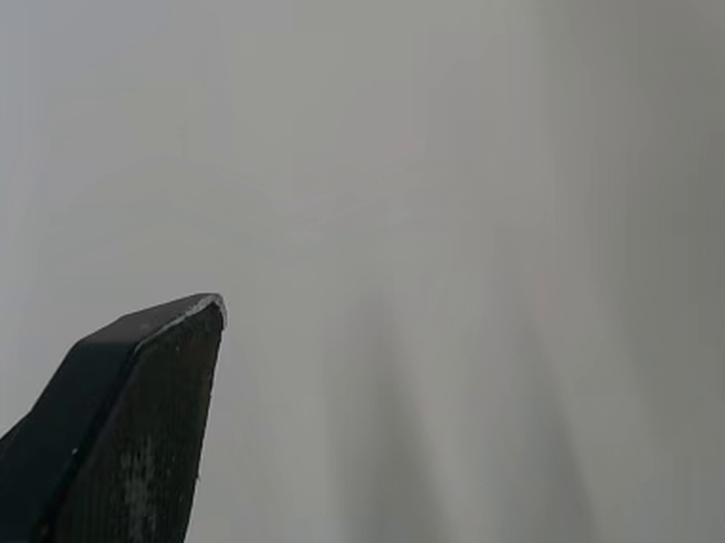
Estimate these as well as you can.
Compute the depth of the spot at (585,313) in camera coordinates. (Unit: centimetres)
15.6 centimetres.

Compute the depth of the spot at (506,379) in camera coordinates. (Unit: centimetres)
15.6 centimetres.

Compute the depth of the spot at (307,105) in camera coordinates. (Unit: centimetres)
19.6 centimetres.

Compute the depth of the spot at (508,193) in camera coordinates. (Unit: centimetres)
17.1 centimetres.

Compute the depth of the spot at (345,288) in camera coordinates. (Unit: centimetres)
17.4 centimetres.

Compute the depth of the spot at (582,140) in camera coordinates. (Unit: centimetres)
17.1 centimetres.

